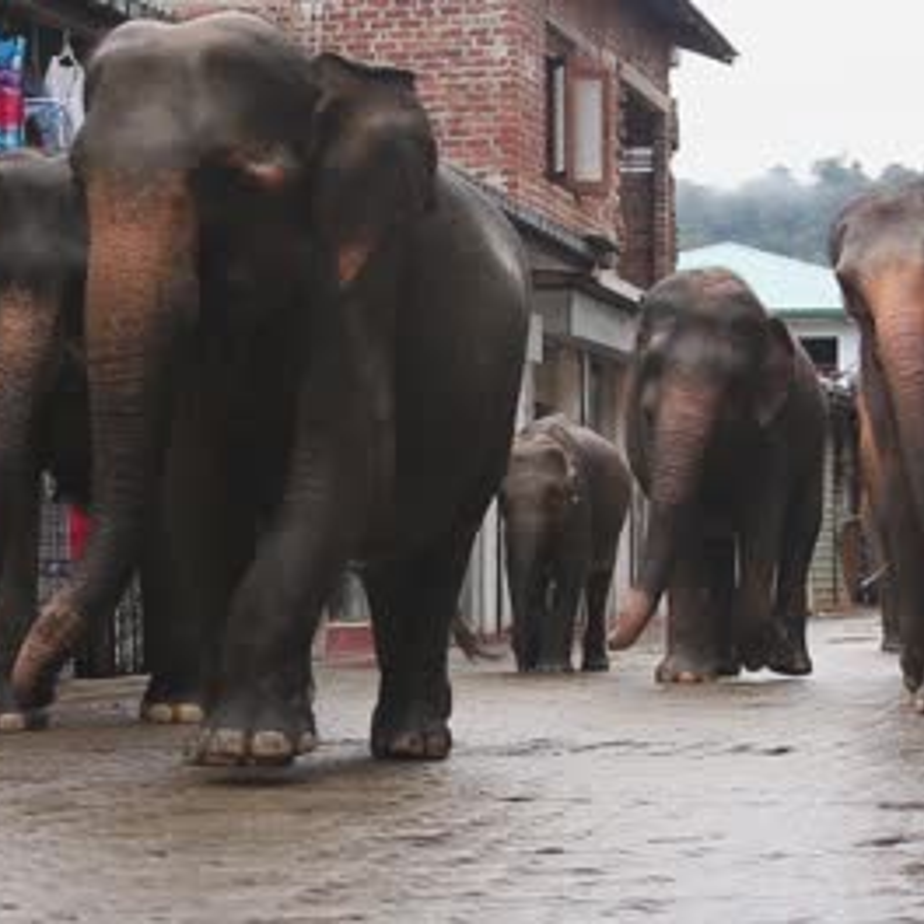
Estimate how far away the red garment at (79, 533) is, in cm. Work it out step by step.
Edges: (78, 505), (78, 560)
Real span ≈ 30.3 cm
Apparent span = 560 - 505 = 55 px
Focal length ≈ 3020 px
Depth = focal length × real span / apparent span = 3020 × 30.3 / 55 = 1663.7 cm
